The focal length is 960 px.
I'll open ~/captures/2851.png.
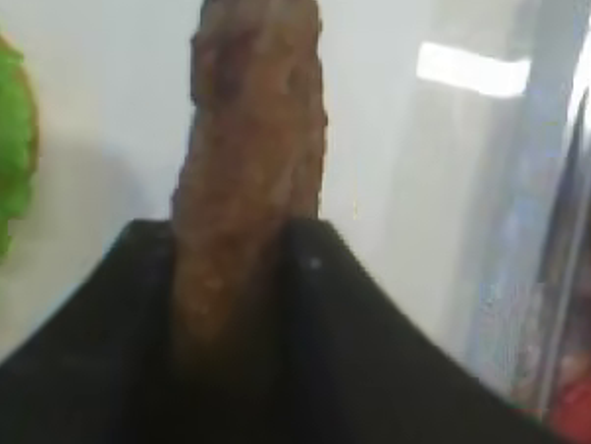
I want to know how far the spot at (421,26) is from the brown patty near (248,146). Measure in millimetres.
~185 millimetres
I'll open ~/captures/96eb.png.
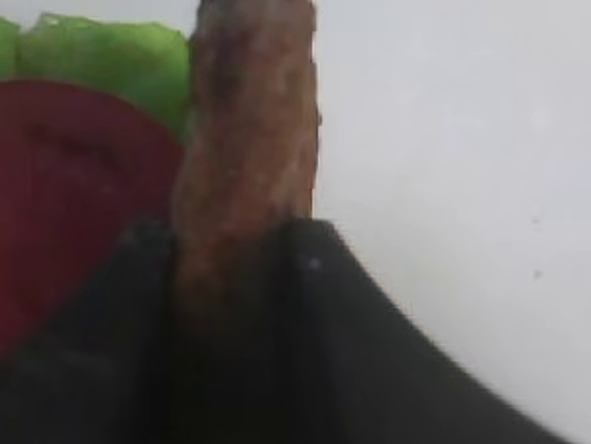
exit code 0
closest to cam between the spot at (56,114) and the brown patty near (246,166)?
the brown patty near (246,166)
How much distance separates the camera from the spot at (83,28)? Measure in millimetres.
~205 millimetres
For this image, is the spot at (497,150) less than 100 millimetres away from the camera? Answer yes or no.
no
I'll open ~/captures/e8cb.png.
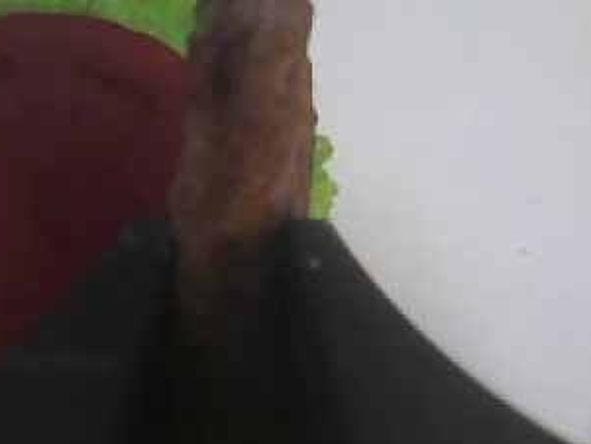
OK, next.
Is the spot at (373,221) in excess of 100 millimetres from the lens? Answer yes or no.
yes
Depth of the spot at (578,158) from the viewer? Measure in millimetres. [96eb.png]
~260 millimetres
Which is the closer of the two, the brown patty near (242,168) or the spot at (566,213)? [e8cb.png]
the brown patty near (242,168)
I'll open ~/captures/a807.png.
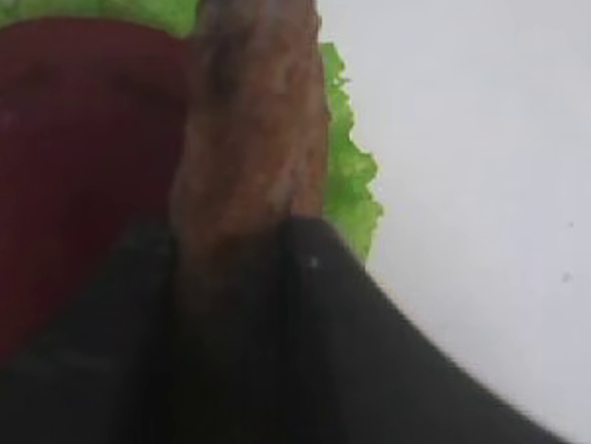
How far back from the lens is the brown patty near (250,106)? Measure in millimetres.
~114 millimetres
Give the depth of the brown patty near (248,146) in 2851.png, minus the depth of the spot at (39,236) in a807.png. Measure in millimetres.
-69 millimetres
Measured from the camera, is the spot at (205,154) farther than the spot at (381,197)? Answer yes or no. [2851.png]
no
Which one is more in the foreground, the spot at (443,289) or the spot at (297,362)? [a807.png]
the spot at (297,362)
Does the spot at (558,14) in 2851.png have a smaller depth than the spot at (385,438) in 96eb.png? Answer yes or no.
no
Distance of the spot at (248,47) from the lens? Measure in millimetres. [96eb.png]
~116 millimetres
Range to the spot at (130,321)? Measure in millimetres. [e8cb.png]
~92 millimetres
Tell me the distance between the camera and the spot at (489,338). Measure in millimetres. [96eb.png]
~257 millimetres
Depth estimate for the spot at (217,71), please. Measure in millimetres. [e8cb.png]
~116 millimetres
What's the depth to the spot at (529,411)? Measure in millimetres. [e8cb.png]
~275 millimetres
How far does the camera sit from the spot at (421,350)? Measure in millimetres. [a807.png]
~89 millimetres
